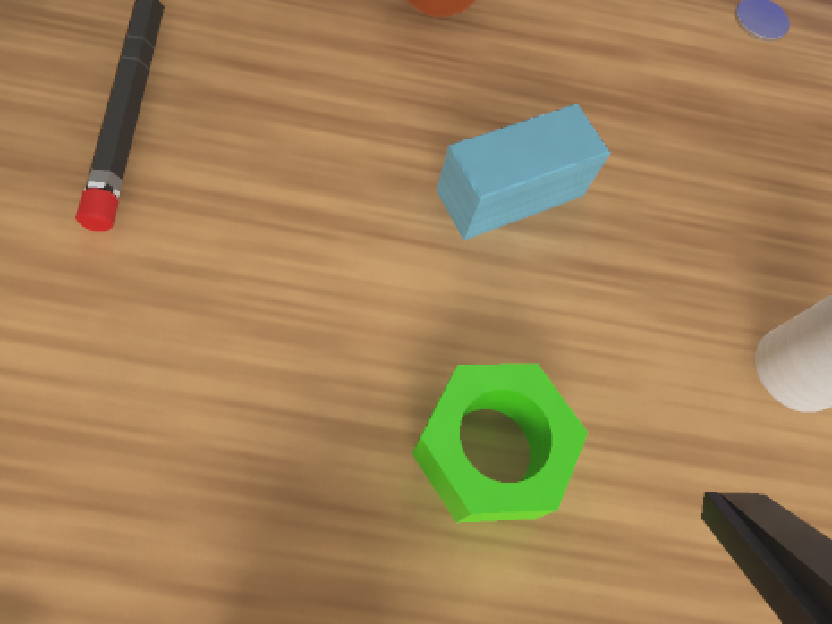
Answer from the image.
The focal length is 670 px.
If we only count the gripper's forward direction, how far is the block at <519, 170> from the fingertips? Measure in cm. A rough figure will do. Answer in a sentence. The remaining forward travel before the fingers are even with the block at <519, 170> is 12 cm.
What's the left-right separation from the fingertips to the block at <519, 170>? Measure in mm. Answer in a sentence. Relative to the jaws, the side-to-side position of the block at <519, 170> is 42 mm to the right.
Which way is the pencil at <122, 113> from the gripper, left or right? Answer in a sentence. Aligning the TCP with the pencil at <122, 113> requires a shift to the left.
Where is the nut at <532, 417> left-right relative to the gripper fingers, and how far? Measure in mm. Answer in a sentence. Seen from the wrist camera, the nut at <532, 417> is offset from the fingertips by 43 mm to the right.
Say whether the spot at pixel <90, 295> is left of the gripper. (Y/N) Y.
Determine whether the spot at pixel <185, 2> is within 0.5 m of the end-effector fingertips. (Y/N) Y.
